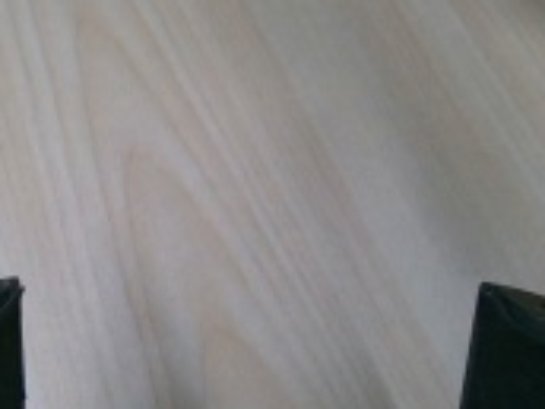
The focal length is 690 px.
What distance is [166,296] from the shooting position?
138 mm

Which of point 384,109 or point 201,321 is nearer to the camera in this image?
point 201,321

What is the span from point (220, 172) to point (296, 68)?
3.1cm

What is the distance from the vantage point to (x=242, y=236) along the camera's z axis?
0.144 m

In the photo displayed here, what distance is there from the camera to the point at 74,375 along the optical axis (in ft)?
0.431

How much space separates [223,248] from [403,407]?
1.84 inches

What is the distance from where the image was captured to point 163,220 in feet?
0.477

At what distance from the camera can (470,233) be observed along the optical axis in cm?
14.4

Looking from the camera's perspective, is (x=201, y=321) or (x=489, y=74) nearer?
(x=201, y=321)

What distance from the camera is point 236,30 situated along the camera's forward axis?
0.544ft

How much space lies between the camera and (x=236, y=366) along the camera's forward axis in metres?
0.132

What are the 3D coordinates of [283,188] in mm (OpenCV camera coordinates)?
(2, -3, 148)

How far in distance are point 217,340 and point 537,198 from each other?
0.230 feet

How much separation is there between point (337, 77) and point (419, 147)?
0.080ft

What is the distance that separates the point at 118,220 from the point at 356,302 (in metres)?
0.052

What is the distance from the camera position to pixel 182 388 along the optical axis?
130 millimetres

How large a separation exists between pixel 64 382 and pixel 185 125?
62 millimetres

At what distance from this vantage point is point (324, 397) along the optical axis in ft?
0.426

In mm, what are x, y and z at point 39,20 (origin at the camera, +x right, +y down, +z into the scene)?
(-57, -45, 168)

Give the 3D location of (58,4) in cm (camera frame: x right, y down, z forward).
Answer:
(-5.3, -4.9, 17.0)

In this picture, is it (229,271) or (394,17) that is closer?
(229,271)
